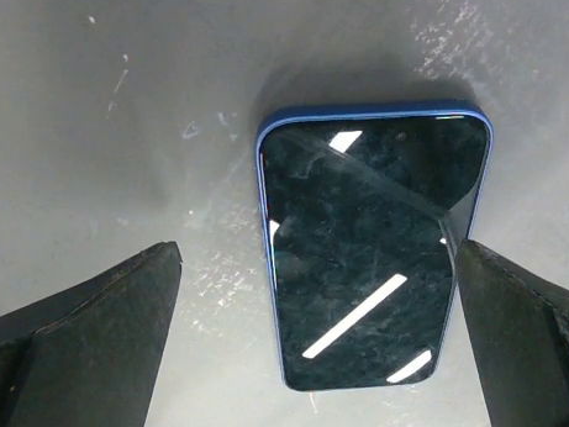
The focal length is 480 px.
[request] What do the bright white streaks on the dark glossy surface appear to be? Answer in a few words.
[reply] Reflections of lights
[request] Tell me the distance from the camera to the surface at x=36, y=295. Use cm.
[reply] ~19.0 cm
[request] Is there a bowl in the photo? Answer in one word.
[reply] No
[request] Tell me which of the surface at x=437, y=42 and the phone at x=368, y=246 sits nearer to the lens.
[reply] the surface at x=437, y=42
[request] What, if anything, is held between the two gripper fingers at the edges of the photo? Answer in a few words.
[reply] Nothing, the gripper is open
